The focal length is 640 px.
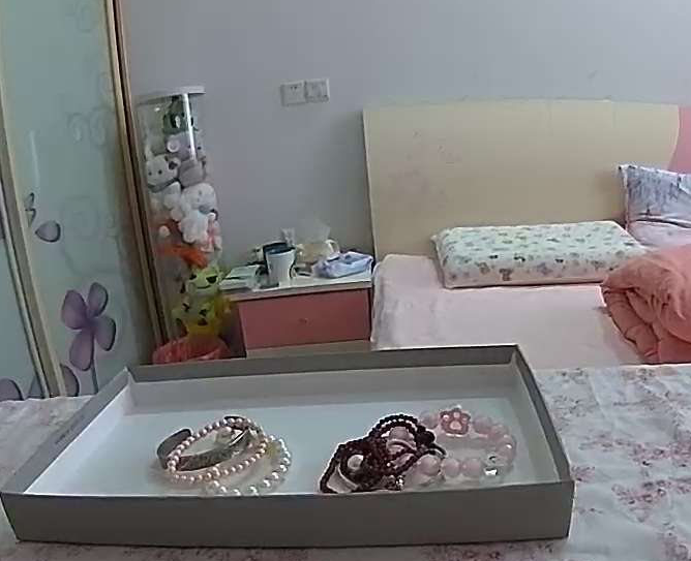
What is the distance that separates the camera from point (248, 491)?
1.165ft

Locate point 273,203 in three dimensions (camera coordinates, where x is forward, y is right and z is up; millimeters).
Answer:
(2401, -269, 298)

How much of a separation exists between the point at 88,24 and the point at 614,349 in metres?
2.000

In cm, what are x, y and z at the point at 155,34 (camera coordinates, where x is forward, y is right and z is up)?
(228.1, -72.1, 98.2)

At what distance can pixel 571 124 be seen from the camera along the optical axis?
7.210 ft

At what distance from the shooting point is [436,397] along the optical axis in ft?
1.559

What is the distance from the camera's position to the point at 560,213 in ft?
7.373

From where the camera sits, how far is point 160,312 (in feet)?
8.248

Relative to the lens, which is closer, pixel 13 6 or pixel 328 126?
pixel 13 6

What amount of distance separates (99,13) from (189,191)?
0.805 meters

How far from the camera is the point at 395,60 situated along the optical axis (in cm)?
226.1

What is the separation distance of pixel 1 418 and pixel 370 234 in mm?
1936

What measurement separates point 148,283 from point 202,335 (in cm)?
36.6

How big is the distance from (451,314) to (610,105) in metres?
1.155

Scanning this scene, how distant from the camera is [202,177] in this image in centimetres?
221.6

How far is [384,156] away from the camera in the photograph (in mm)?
2271

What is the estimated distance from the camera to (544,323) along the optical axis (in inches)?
61.21

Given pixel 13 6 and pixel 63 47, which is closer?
pixel 13 6

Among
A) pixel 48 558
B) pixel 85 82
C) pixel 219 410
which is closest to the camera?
pixel 48 558

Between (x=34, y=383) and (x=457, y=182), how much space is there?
60.85 inches

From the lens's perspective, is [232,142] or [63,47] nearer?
[63,47]

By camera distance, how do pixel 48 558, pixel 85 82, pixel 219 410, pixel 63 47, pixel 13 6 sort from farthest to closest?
pixel 85 82, pixel 63 47, pixel 13 6, pixel 219 410, pixel 48 558

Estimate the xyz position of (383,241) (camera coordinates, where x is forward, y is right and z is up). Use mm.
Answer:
(2316, 135, 144)
